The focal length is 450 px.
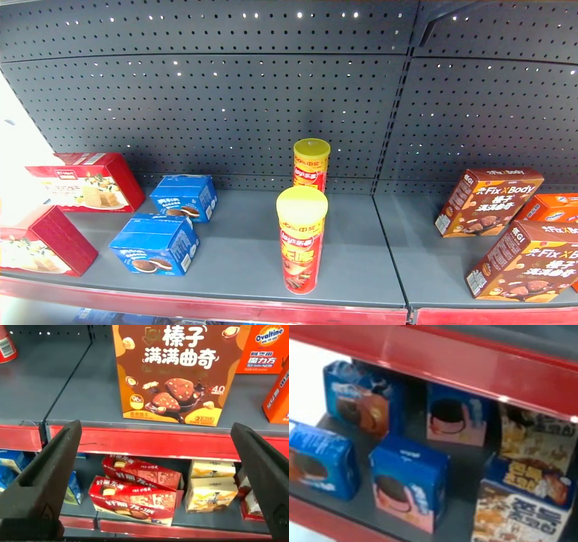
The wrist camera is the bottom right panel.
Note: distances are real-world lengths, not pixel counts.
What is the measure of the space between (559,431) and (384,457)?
252mm

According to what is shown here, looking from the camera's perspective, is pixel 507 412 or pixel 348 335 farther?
pixel 507 412

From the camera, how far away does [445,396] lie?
0.687 m

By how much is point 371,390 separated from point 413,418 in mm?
104

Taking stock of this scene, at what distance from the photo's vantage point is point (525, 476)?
1.791ft

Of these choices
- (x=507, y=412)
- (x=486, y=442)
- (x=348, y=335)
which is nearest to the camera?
(x=348, y=335)

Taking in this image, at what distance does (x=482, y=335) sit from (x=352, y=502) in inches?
17.27

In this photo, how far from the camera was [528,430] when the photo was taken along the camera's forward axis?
2.181 feet

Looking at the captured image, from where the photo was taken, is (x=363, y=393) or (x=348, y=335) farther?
(x=363, y=393)

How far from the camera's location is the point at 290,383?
1445 mm

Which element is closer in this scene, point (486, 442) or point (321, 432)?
point (321, 432)

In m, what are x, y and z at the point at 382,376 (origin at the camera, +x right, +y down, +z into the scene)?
(-0.081, -0.092, 0.713)

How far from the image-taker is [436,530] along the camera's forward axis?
668 mm

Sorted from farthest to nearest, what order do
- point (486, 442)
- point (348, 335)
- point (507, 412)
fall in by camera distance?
point (486, 442) → point (507, 412) → point (348, 335)

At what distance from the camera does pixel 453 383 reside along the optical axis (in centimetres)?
34.1

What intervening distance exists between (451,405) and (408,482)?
16.0 cm

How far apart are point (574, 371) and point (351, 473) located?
444mm

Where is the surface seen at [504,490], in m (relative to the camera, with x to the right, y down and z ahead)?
(0.083, 0.065, 0.542)

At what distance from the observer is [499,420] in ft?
2.512

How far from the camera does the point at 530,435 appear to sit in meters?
0.670

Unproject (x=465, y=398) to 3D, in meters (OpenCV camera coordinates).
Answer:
(0.047, -0.054, 0.682)

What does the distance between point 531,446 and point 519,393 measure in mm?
374

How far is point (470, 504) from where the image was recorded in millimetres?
693
